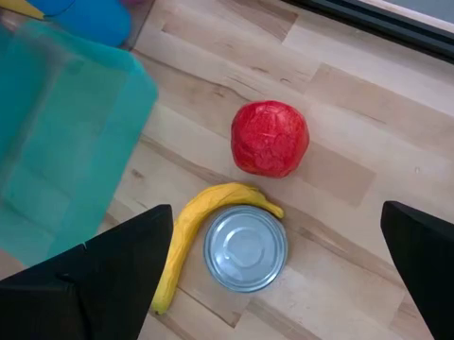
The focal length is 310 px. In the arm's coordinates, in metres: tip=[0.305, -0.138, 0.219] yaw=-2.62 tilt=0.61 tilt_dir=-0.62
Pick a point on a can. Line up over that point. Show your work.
Can: pixel (245, 246)
Where the gripper would land: (325, 227)
Gap right in the image ≈ -0.077 m
Gap up in the image ≈ -0.020 m
Image right, in the arm's axes = (cos(yaw), sin(yaw)) = (cos(-2.62), sin(-2.62)) = (-0.867, -0.498)
Image up, in the arm's axes = (-sin(yaw), cos(yaw)) = (0.498, -0.867)
Move = gap right · image right + gap up · image up = -0.077 · (-0.867, -0.498) + (-0.020) · (0.498, -0.867) = (0.057, 0.056) m
Target = tip + move = (0.305, -0.138) + (0.057, 0.056) = (0.362, -0.082) m
Length of the move = √(0.057² + 0.056²) = 0.080 m
Lined up to begin with (within 0.02 m)? 0.080 ≥ 0.02, so no
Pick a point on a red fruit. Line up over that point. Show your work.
Red fruit: pixel (270, 135)
Where the gripper would land: (325, 227)
Gap right in the image ≈ -0.039 m
Gap up in the image ≈ 0.080 m
Image right, in the arm's axes = (cos(yaw), sin(yaw)) = (cos(-2.62), sin(-2.62)) = (-0.867, -0.498)
Image up, in the arm's axes = (-sin(yaw), cos(yaw)) = (0.498, -0.867)
Move = gap right · image right + gap up · image up = -0.039 · (-0.867, -0.498) + 0.080 · (0.498, -0.867) = (0.074, -0.050) m
Target = tip + move = (0.305, -0.138) + (0.074, -0.050) = (0.379, -0.188) m
Length of the move = √(0.074² + (-0.050)²) = 0.089 m
Lined up to begin with (within 0.02 m)? 0.089 ≥ 0.02, so no
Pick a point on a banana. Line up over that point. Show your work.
Banana: pixel (226, 194)
Where the gripper would land: (325, 227)
Gap right in the image ≈ -0.097 m
Gap up in the image ≈ 0.034 m
Image right, in the arm's axes = (cos(yaw), sin(yaw)) = (cos(-2.62), sin(-2.62)) = (-0.867, -0.498)
Image up, in the arm's axes = (-sin(yaw), cos(yaw)) = (0.498, -0.867)
Move = gap right · image right + gap up · image up = -0.097 · (-0.867, -0.498) + 0.034 · (0.498, -0.867) = (0.101, 0.019) m
Target = tip + move = (0.305, -0.138) + (0.101, 0.019) = (0.406, -0.119) m
Length of the move = √(0.101² + 0.019²) = 0.103 m
Lined up to begin with (within 0.02 m)? 0.103 ≥ 0.02, so no
